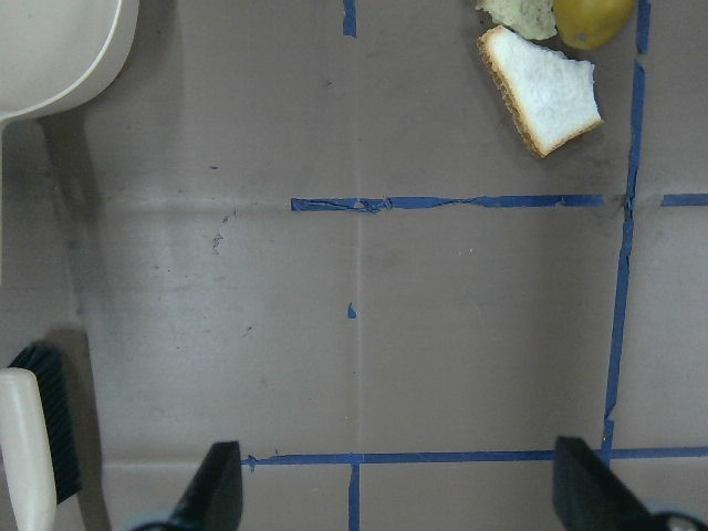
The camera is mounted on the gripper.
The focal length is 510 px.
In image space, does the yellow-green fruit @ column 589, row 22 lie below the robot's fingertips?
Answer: Nope.
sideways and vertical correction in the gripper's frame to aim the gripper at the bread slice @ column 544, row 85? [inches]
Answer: 5.4 to the right; 6.8 up
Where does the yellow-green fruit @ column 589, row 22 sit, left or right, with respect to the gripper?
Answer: right
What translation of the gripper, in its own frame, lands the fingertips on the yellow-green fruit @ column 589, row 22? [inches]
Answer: 6.0 to the right; 8.2 up; 9.1 forward
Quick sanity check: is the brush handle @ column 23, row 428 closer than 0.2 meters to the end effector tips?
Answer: Nope.
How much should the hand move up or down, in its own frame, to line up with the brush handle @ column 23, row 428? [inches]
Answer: 4.1 down
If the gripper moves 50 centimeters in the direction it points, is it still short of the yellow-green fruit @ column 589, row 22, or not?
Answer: Nope.
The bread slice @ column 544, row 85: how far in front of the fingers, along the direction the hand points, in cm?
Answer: 26.9
